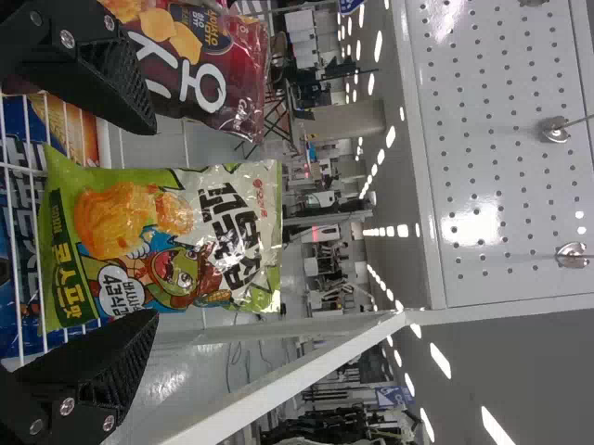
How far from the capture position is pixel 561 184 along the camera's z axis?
36.7 centimetres

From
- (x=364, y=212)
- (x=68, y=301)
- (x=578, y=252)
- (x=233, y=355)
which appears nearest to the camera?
(x=68, y=301)

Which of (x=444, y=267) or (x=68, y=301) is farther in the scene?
(x=444, y=267)

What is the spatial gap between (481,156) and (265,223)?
9.18 inches

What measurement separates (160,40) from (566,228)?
17.18 inches

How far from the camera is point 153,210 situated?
0.326 m

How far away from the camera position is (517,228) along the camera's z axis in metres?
0.370

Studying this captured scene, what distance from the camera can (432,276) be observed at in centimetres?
37.4

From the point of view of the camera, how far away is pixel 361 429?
139.60 inches

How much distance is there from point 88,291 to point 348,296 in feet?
22.188

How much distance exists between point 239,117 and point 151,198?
5.14 inches

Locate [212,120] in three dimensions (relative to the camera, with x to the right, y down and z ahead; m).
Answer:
(-0.090, -0.102, 0.371)

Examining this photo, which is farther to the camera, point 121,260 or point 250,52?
point 250,52

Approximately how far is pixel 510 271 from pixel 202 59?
377 millimetres

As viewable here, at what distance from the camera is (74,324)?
31.3 centimetres

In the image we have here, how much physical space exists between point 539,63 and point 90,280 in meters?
0.479

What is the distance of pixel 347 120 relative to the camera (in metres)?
6.471

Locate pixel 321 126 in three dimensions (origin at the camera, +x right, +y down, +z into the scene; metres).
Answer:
(0.362, -1.673, 6.504)

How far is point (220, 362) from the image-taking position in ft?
9.883

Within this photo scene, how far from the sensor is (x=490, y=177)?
373 mm

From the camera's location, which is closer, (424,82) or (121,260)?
(121,260)

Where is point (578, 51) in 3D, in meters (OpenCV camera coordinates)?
(0.283, -0.173, 0.371)

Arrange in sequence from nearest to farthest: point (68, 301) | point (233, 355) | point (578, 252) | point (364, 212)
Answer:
point (68, 301) → point (578, 252) → point (233, 355) → point (364, 212)
